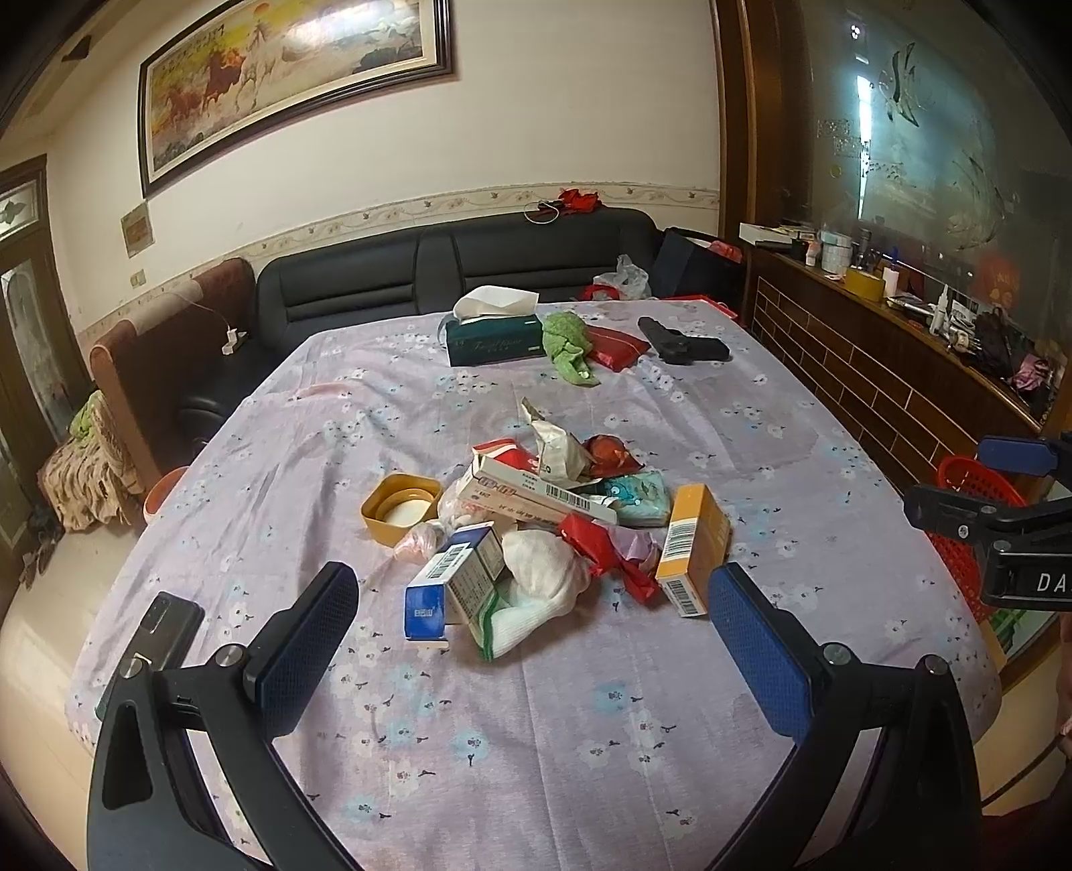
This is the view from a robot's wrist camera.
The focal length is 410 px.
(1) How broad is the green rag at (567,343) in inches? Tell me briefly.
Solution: 2.4 in, roughly.
